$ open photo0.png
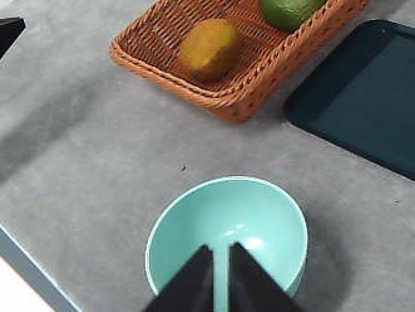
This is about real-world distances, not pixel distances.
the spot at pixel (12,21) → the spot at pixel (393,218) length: 15.4 inches
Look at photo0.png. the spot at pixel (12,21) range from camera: 21.4 inches
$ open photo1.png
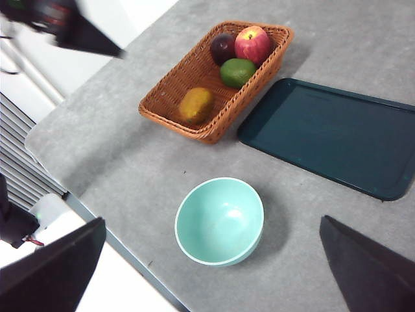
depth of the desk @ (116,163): 22.9 inches
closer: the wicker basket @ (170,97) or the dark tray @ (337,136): The dark tray
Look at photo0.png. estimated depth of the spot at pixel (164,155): 22.1 inches
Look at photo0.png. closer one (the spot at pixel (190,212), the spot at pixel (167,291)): The spot at pixel (167,291)
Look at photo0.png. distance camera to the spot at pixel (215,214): 17.8 inches
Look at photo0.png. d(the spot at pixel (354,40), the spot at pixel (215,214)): 10.3 inches
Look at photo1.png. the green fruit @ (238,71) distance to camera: 21.0 inches
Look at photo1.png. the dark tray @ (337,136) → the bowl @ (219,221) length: 8.7 inches
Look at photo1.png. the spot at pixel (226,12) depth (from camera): 31.0 inches
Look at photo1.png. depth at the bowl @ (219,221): 16.9 inches
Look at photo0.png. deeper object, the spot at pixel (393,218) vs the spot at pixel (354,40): The spot at pixel (354,40)
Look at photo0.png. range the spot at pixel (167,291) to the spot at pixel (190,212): 13.6 inches
